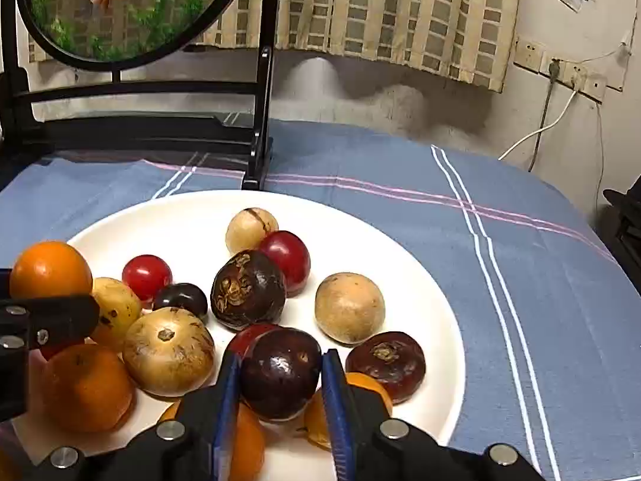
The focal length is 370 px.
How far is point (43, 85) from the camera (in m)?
0.998
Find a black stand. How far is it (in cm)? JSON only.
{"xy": [29, 139], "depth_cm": 38.3}
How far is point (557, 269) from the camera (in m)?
0.268
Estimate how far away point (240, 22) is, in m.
0.701
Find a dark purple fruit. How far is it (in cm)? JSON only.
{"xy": [280, 375], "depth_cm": 10.4}
